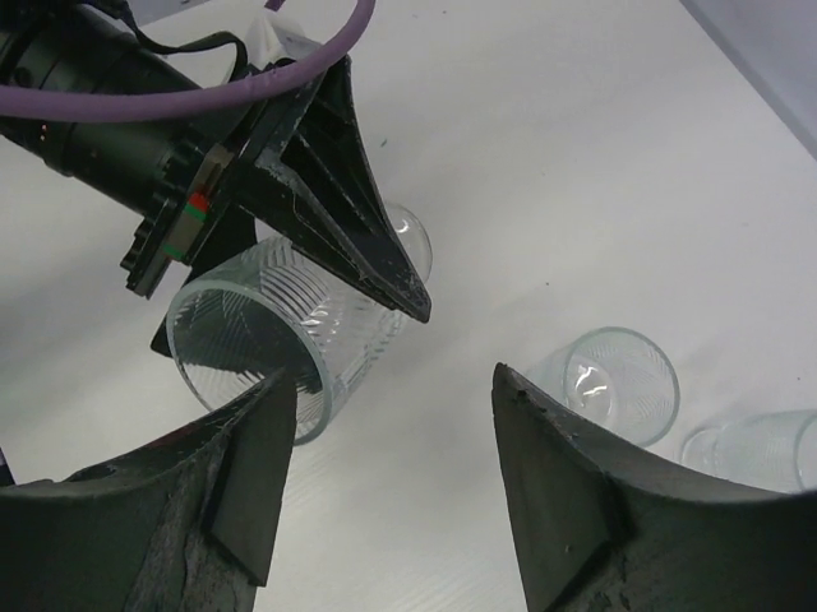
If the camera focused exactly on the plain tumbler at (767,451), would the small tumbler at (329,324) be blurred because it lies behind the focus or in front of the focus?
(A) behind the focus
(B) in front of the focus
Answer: (B)
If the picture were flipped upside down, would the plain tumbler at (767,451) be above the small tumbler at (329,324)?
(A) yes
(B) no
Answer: (A)
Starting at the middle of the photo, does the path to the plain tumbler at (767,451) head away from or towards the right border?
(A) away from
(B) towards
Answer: (B)
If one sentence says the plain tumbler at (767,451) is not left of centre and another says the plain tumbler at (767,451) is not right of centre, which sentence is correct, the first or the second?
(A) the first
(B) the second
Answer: (A)
